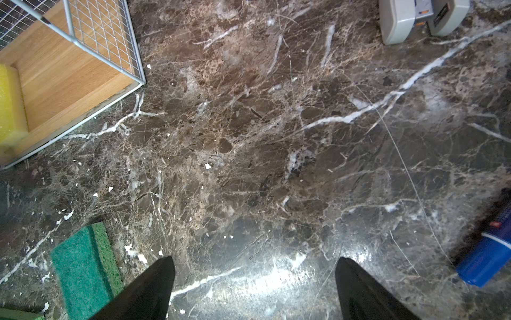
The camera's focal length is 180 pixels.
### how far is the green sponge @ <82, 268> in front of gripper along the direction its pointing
0.082 metres.

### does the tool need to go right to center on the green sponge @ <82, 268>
No.

